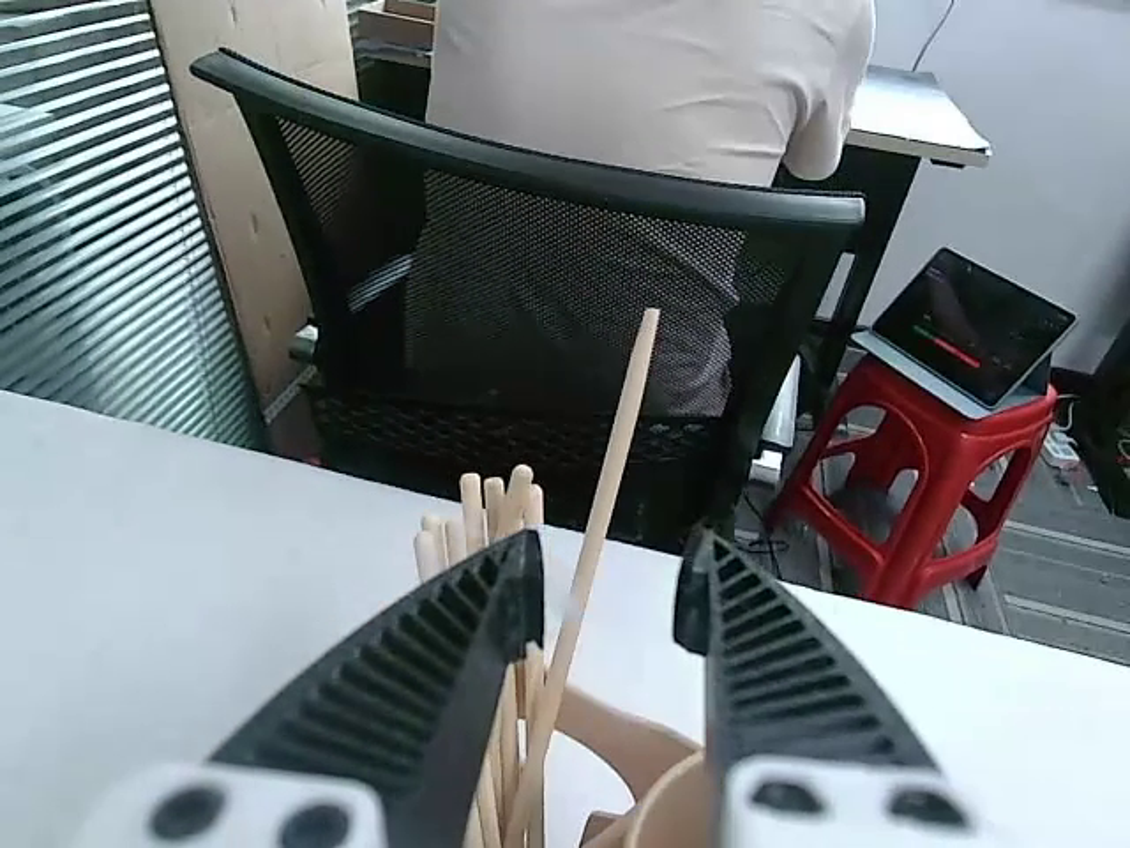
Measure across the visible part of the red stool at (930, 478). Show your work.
Physical size ~ 37.5 cm
Edges: (822, 424), (1005, 516)
Apparent size = sqrt((1005 - 822)**2 + (516 - 424)**2) = 205 px
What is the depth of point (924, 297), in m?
1.324
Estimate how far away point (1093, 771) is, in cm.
41.6
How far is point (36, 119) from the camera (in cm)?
84.9
